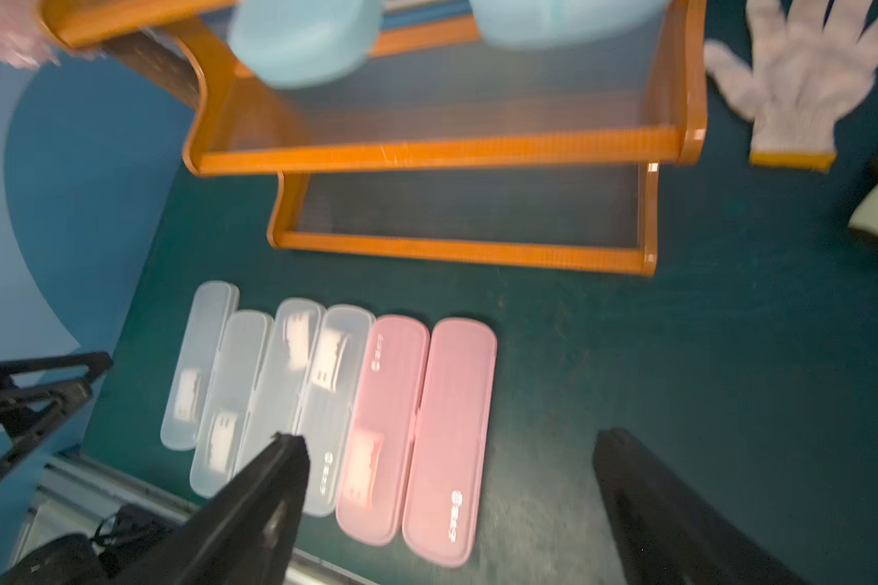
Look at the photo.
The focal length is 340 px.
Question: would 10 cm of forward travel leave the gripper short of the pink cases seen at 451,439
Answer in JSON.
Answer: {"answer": true}

